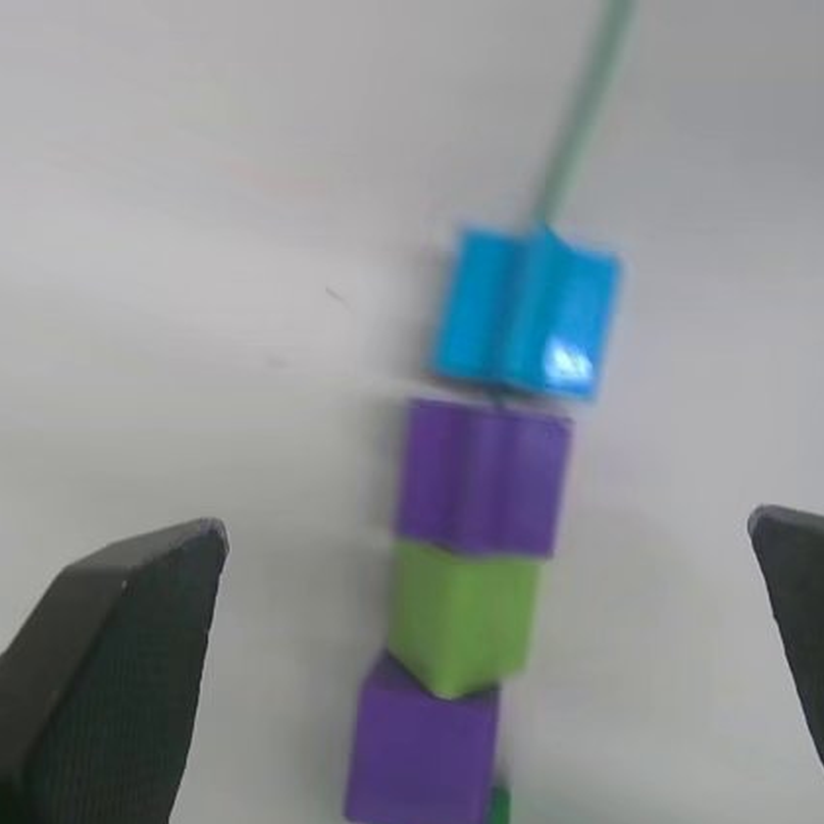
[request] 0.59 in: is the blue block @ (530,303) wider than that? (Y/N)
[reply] Y
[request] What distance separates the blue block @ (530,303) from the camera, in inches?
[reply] 6.0
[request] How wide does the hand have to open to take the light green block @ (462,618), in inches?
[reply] 1.2
